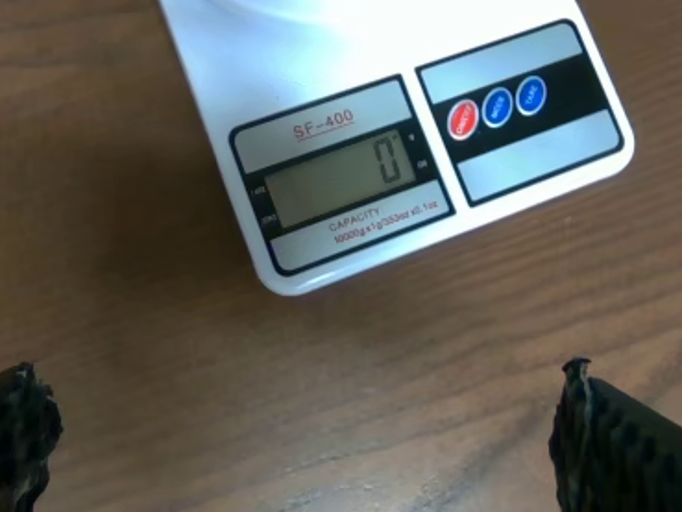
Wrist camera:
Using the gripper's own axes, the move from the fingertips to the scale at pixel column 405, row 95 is 36 millimeters right, 9 millimeters up and 145 millimeters forward.
